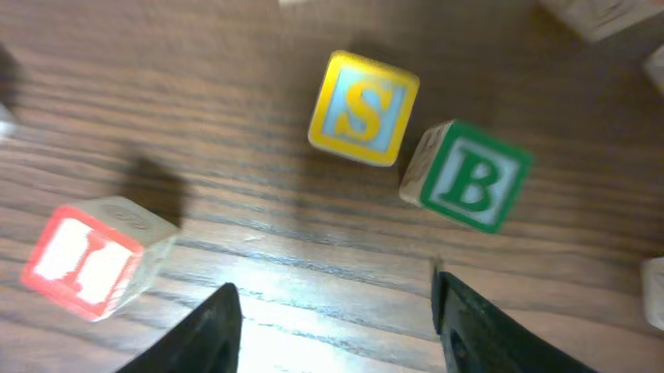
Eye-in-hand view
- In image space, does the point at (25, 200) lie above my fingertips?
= yes
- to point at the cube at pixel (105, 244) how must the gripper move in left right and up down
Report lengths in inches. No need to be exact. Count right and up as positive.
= [-3, 0]
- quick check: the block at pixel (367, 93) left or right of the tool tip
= right
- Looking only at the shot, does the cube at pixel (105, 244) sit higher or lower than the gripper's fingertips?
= higher
